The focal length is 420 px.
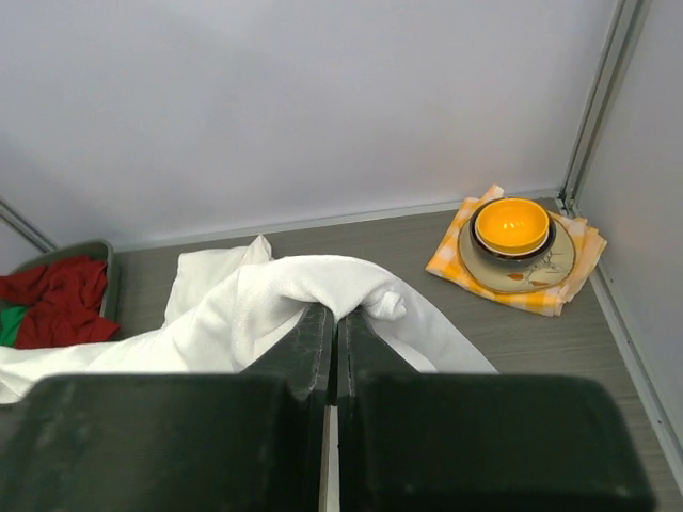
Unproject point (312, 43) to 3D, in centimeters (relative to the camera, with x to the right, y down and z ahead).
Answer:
(-4.7, -32.2, 62.9)

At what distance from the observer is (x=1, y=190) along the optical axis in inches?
33.96

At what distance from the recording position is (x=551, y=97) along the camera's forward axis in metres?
0.699

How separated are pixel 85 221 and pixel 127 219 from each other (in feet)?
0.327

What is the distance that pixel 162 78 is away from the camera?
2.204 feet

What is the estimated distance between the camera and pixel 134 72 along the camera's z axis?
66.3 cm

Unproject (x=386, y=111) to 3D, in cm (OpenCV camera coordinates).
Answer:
(7.6, -24.9, 72.2)

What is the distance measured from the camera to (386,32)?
0.616m

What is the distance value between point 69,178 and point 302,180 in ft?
1.549

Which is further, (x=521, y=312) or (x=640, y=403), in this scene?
(x=521, y=312)

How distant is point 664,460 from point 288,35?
0.782 meters

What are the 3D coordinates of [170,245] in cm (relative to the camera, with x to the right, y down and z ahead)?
(-39.6, -2.2, 95.4)

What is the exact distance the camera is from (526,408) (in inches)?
1.29

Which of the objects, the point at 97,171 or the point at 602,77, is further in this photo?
the point at 97,171

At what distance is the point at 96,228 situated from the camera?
0.960 meters

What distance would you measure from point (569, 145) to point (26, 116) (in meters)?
0.982

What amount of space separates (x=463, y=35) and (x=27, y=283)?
988 millimetres

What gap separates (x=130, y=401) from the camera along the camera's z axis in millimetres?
33

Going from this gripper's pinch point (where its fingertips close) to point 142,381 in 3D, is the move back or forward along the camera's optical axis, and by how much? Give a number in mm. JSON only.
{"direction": "back", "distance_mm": 115}

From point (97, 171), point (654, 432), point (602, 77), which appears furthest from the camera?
point (97, 171)

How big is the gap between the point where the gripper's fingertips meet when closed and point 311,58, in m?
0.596

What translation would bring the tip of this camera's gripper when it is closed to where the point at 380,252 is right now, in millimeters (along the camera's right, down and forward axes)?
(76, -24, 679)

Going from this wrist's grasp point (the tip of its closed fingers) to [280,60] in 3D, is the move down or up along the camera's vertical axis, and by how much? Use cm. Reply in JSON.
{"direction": "up", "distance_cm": 32.3}

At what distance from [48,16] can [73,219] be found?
46.5 cm

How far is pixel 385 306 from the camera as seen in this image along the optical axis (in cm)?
12.9

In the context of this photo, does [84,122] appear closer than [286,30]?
No

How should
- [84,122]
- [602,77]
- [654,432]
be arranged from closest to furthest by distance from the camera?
[654,432], [602,77], [84,122]
